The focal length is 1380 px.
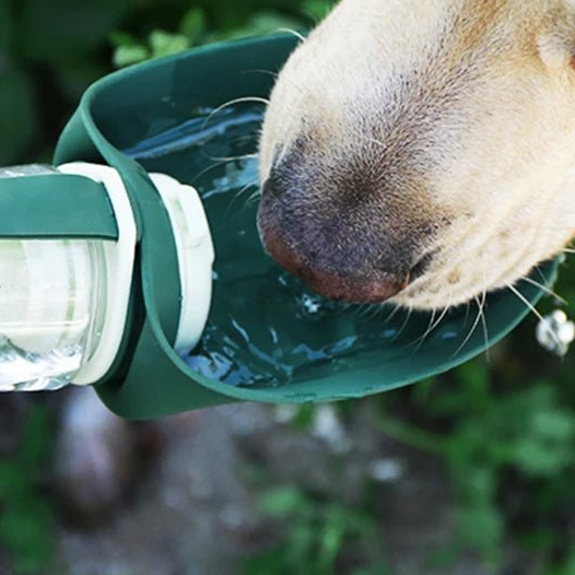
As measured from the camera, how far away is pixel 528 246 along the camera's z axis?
64.9 inches

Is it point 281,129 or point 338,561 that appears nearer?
point 281,129

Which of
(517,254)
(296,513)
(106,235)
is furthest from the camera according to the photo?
(296,513)

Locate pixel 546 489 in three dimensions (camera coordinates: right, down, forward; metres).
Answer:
(0.47, 0.37, 2.55)

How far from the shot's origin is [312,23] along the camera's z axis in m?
2.65

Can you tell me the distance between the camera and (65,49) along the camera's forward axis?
254cm

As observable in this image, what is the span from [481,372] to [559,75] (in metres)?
1.07

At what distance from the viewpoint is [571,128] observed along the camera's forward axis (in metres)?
1.60

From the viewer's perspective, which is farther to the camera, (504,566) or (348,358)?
(504,566)

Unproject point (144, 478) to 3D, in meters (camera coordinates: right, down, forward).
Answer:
(-0.27, 0.36, 2.61)

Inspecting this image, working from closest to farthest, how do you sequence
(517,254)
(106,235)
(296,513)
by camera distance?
1. (106,235)
2. (517,254)
3. (296,513)

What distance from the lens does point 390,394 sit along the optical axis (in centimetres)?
263

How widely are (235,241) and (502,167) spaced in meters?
0.34

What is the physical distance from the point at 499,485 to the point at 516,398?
0.60 ft

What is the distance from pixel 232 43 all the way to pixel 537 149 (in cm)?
43

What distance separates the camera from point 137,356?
56.9 inches

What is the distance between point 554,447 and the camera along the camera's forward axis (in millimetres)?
2438

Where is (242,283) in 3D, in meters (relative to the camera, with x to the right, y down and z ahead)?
(-0.06, 0.00, 1.68)

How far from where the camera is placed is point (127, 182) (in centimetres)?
143

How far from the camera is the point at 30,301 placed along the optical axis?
4.78 feet

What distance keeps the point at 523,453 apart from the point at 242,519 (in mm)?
546

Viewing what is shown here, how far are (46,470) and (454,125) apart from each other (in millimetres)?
1294
